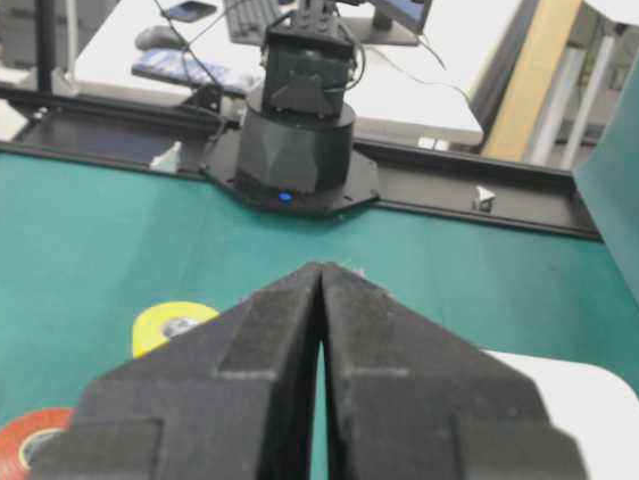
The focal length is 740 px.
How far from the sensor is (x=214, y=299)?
61.9 cm

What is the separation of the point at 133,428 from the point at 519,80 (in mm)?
2732

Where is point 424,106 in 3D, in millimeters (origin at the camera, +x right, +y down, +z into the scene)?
(174, -221, 1229)

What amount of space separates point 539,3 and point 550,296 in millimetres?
2071

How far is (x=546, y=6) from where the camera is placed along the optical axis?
2.530m

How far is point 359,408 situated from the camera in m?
0.083

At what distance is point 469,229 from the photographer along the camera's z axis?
81.1cm

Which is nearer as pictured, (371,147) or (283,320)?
(283,320)

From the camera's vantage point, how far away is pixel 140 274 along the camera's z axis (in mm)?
630

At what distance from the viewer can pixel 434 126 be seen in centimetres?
116.8

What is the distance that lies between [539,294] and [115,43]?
0.780 metres

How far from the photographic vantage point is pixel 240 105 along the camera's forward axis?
1005 millimetres

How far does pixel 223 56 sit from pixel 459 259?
61.0 centimetres

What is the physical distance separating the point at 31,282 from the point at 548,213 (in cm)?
58.3

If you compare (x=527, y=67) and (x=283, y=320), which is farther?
(x=527, y=67)

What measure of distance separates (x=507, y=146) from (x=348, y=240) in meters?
2.150

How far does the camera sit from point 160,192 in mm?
756

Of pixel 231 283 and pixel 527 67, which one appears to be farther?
pixel 527 67

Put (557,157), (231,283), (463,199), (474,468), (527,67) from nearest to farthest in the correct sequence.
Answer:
(474,468), (231,283), (463,199), (527,67), (557,157)

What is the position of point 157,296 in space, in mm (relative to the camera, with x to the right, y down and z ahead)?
(-134, 46, 610)

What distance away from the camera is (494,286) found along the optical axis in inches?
28.18

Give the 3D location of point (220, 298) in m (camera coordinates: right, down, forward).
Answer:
(-0.084, 0.049, 0.621)

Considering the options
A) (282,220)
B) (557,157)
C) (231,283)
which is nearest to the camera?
(231,283)
